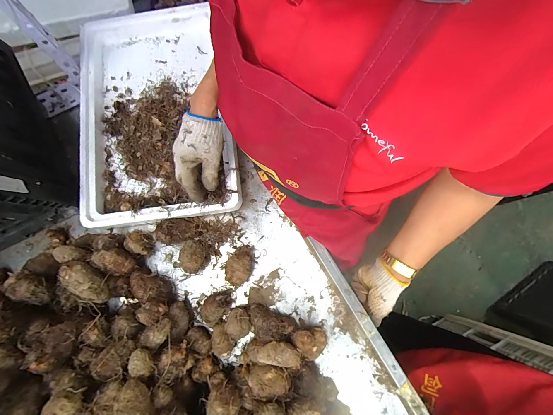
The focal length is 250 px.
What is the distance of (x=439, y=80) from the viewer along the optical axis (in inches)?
6.04

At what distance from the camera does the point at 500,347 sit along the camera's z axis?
2.665 ft

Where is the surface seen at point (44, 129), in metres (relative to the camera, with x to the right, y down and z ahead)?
(-0.467, -0.157, 0.499)

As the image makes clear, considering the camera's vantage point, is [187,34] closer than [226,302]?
No

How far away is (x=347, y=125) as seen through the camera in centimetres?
20.7

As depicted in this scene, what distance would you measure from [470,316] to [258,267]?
47.85 inches

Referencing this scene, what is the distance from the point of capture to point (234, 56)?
0.793 feet

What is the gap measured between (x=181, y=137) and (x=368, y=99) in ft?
0.96

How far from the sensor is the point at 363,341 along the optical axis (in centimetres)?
43.1

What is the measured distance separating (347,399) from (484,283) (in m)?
1.18

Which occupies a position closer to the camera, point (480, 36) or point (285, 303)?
point (480, 36)

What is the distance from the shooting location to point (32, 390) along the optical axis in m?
0.31

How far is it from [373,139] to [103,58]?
2.028 feet

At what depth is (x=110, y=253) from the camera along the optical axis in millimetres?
422

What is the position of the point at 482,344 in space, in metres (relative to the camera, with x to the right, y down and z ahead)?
(0.712, 0.474, 0.858)

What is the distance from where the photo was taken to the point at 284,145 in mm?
276

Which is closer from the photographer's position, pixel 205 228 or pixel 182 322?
pixel 182 322

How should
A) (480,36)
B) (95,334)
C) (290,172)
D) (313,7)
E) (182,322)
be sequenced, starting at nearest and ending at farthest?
1. (480,36)
2. (313,7)
3. (290,172)
4. (95,334)
5. (182,322)

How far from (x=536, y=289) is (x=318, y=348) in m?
1.35

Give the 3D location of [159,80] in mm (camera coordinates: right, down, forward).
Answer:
(-247, -267, 523)

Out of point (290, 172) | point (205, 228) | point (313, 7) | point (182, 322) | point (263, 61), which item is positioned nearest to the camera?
point (313, 7)

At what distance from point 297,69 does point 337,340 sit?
42.8 centimetres

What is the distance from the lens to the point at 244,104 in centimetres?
27.5
